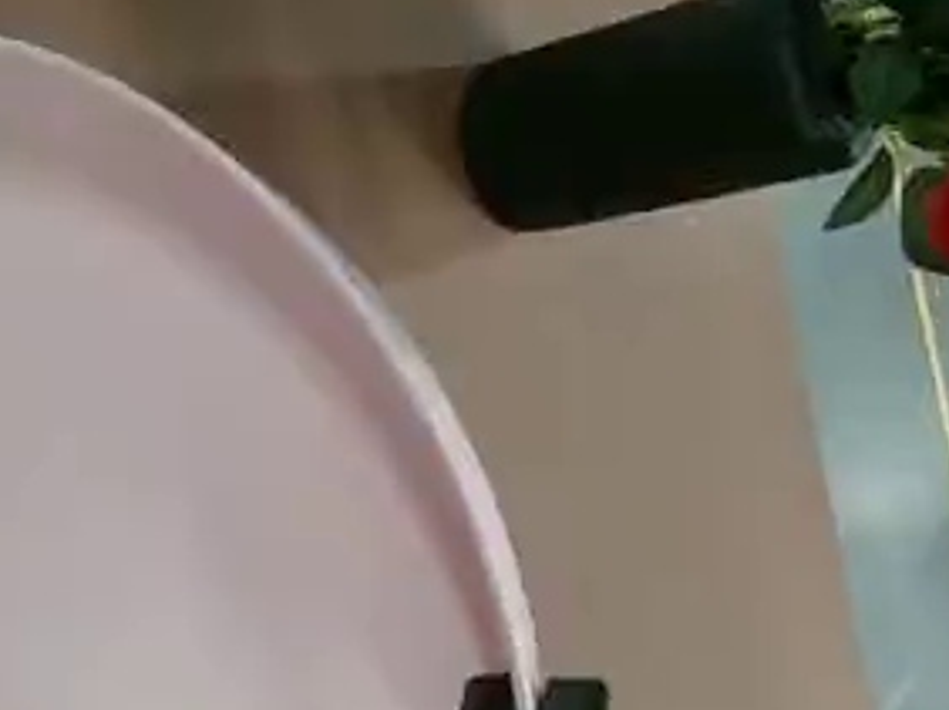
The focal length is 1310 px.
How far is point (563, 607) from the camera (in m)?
0.68
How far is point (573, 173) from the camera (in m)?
0.64
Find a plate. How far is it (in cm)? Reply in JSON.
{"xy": [18, 529], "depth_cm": 18.5}
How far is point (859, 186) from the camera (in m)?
0.58
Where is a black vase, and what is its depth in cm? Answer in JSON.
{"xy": [698, 99], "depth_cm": 58.9}
